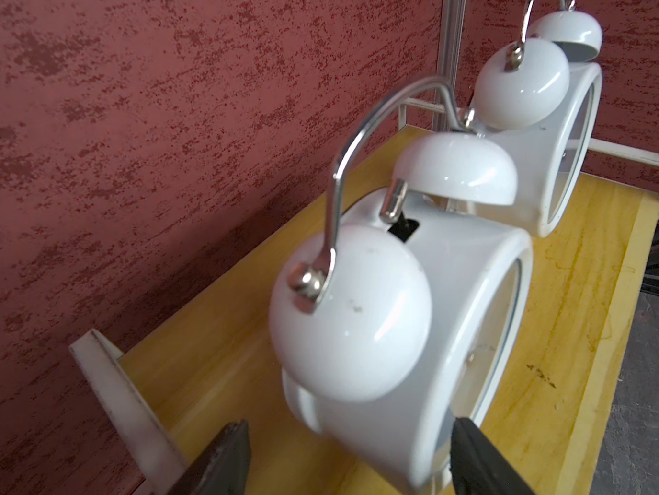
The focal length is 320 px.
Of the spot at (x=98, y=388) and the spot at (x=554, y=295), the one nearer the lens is the spot at (x=98, y=388).
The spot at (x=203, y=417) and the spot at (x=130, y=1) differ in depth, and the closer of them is the spot at (x=203, y=417).
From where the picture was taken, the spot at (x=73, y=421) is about 13.8 inches away.
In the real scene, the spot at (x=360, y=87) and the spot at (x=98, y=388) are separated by 19.4 inches, point to point.
